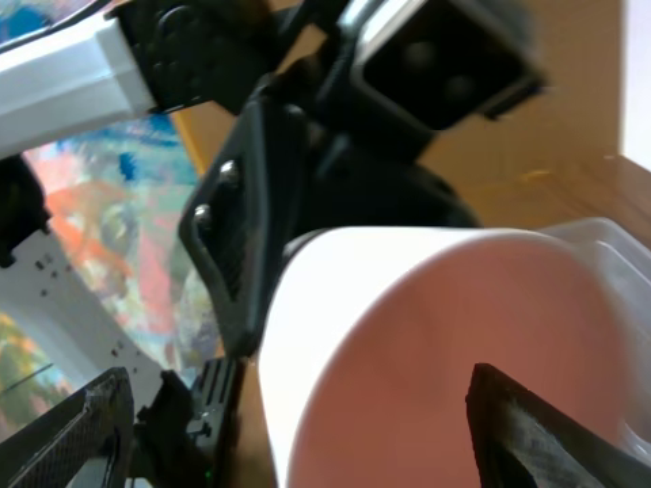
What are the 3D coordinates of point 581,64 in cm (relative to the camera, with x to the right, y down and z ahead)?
(45.7, -32.2, 79.9)

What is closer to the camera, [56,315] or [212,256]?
[212,256]

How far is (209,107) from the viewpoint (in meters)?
0.806

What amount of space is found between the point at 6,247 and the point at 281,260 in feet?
0.995

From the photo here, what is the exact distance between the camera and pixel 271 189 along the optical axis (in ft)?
0.427

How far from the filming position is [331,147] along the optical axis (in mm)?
165

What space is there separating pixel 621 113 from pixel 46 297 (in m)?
0.976

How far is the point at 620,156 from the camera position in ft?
2.873

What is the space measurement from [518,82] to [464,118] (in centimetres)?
2.2

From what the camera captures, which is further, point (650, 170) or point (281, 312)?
point (650, 170)

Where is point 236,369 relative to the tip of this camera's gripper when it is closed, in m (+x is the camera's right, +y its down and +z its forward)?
(-0.129, 0.154, 0.561)

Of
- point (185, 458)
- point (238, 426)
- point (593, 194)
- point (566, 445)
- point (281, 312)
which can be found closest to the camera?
point (566, 445)

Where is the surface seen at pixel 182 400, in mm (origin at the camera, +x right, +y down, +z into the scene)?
(-155, 170, 470)

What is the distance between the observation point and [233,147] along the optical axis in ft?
0.484

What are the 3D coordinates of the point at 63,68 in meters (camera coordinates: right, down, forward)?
(-0.140, -0.094, 0.227)

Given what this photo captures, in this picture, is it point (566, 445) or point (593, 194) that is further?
point (593, 194)

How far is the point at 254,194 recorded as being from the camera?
131 mm

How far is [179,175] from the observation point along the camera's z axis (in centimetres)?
96.2

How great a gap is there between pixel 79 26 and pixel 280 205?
0.178 m

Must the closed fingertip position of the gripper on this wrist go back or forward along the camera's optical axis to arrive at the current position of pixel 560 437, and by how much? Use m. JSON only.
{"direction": "back", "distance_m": 0.031}

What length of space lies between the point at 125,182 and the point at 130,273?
24.2cm

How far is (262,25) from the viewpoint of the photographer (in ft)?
0.711

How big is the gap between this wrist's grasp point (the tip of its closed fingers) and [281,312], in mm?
23

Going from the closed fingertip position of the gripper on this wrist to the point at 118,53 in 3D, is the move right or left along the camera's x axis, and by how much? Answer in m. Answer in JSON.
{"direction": "left", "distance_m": 0.101}

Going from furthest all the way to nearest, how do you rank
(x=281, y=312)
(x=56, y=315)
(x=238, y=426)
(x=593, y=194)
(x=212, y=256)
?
1. (x=593, y=194)
2. (x=238, y=426)
3. (x=56, y=315)
4. (x=212, y=256)
5. (x=281, y=312)

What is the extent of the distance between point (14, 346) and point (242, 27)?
1380 millimetres

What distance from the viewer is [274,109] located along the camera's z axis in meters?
0.143
